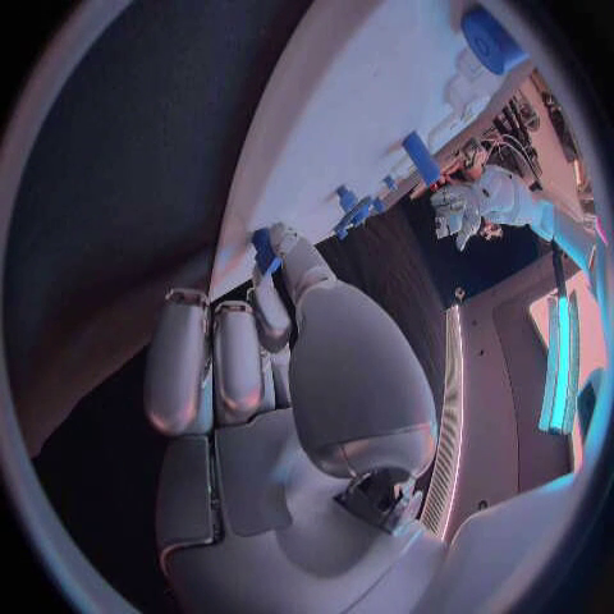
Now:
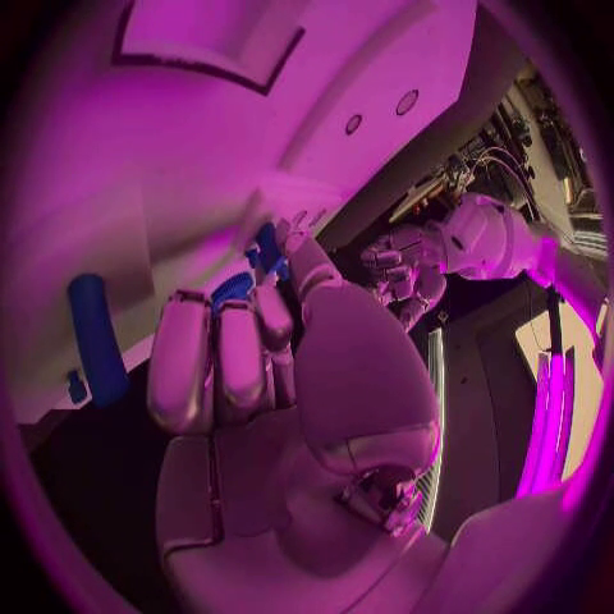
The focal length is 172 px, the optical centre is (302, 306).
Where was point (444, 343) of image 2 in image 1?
[461, 319]
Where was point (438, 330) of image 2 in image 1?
[455, 306]
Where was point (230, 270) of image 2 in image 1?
[374, 187]
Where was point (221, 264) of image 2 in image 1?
[381, 178]
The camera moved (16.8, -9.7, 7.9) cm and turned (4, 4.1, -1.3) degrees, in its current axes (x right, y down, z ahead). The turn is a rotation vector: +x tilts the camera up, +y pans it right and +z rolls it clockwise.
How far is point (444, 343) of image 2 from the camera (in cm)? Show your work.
Match in image 1: (461, 319)
Lens distortion: too large to triangulate
Depth by eye: about 211.1 cm
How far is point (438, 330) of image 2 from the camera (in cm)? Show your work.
Match in image 1: (455, 306)
Lens distortion: too large to triangulate
Depth by eye: about 233.3 cm
